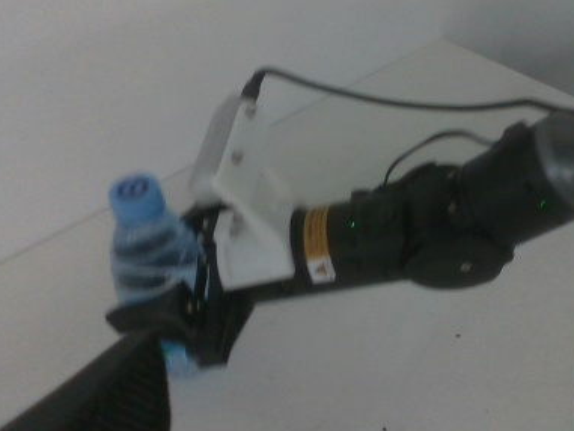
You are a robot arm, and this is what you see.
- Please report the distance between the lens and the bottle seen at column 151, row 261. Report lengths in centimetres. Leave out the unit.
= 43.8
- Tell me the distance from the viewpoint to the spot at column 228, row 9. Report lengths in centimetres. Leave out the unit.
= 68.0
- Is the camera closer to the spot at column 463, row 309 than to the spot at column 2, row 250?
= Yes
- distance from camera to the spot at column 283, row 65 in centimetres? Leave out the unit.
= 76.2
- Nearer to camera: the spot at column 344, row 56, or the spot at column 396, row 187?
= spot at column 396, row 187
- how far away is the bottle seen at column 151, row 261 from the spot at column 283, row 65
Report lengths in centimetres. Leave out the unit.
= 38.7
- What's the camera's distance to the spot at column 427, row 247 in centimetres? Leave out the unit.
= 38.8
